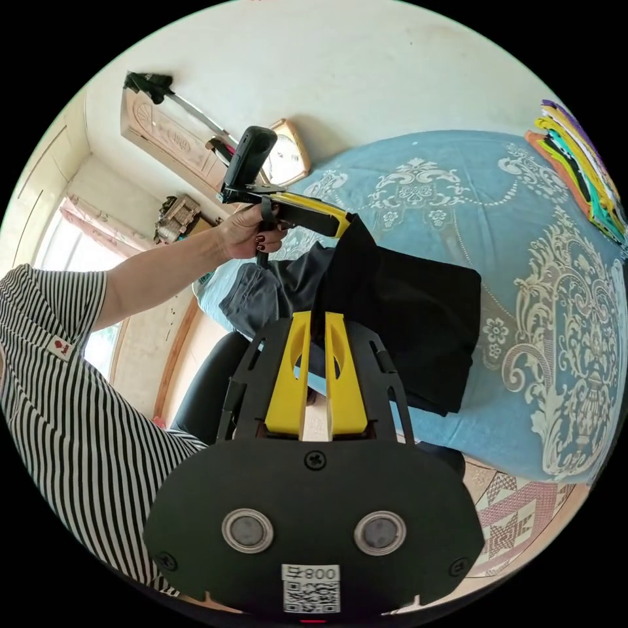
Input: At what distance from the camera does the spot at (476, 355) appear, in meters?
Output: 0.190 meters
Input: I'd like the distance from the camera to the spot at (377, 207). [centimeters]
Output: 41.7 centimeters
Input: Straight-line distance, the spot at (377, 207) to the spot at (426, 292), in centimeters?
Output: 30.5 centimeters
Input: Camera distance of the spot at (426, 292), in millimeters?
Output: 251 millimeters
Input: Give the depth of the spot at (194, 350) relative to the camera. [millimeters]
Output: 2262 millimeters
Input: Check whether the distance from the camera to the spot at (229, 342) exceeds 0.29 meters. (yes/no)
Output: yes
